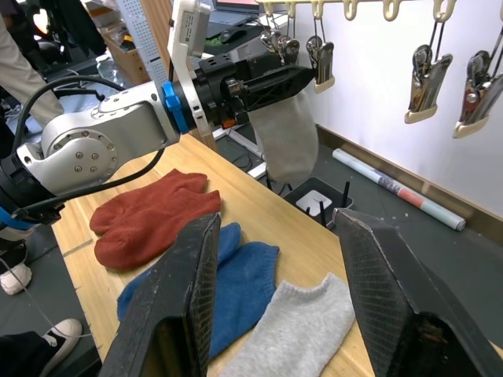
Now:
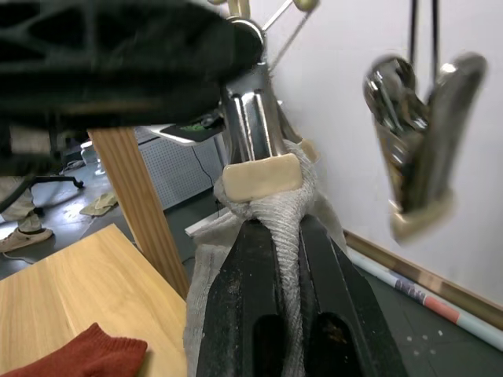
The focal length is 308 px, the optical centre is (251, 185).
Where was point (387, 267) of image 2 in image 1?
[373, 167]
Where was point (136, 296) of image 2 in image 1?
[193, 157]
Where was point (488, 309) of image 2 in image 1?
[445, 197]
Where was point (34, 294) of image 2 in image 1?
hidden
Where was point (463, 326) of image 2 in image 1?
[424, 210]
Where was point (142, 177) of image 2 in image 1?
hidden
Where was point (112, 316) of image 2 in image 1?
[182, 167]
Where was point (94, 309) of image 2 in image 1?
[170, 165]
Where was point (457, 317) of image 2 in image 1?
[421, 203]
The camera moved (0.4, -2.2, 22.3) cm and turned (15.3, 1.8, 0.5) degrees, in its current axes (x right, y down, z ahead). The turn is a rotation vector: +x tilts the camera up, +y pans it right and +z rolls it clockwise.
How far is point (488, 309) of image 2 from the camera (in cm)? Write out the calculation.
Match in image 1: (445, 197)
Lens distortion: too large to triangulate
Depth by eye ≈ 85.1 cm
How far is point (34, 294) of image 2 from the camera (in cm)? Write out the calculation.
Match in image 1: hidden, so can't triangulate
Depth by eye ≈ 37.5 cm
